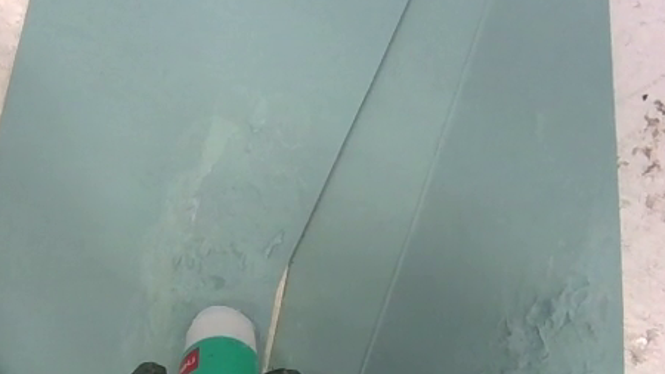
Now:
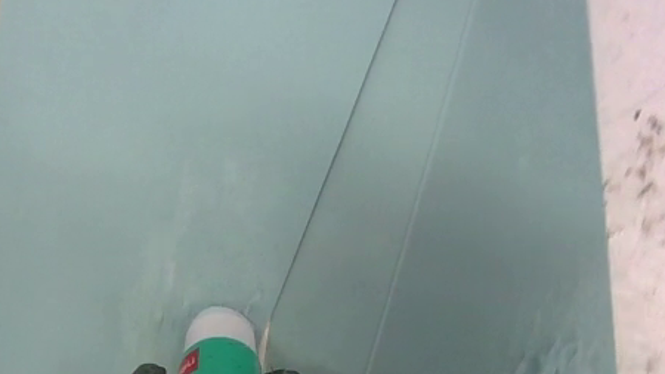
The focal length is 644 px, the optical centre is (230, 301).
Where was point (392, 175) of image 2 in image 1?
[415, 141]
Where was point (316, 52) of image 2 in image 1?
[349, 19]
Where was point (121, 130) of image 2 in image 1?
[157, 83]
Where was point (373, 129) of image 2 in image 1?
[399, 96]
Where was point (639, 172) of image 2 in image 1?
[645, 151]
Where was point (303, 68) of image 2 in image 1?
[336, 34]
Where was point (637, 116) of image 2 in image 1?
[645, 98]
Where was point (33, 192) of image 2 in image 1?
[64, 139]
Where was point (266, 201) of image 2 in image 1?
[293, 160]
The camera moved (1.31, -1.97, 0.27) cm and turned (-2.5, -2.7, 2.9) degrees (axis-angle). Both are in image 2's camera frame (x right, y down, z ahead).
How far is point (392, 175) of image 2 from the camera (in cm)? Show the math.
In image 1: (415, 141)
Lens distortion: small
Without the rotation = (415, 141) rotated by (2.5, 2.7, -2.9) degrees = (441, 98)
Shift in y = 98 - 175 = -77 px
Pixels from centre = 98 - 301 = -203 px
Depth = (focal length * move down - pixels from centre * move ahead) / shift = (644 * (-1.97) - (-203) * 0.27) / (-77) = (-1268.68 - (-54.81)) / (-77) = -1213.87 / (-77) = 15.8 cm
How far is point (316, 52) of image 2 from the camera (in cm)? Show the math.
In image 1: (349, 19)
Lens distortion: small
Without the rotation = (349, 19) rotated by (2.5, 2.7, -2.9) degrees = (368, -25)
Shift in y = -25 - 52 = -77 px
Pixels from centre = -25 - 301 = -326 px
Depth = (focal length * move down - pixels from centre * move ahead) / shift = (644 * (-1.97) - (-326) * 0.27) / (-77) = (-1268.68 - (-88.02)) / (-77) = -1180.66 / (-77) = 15.3 cm
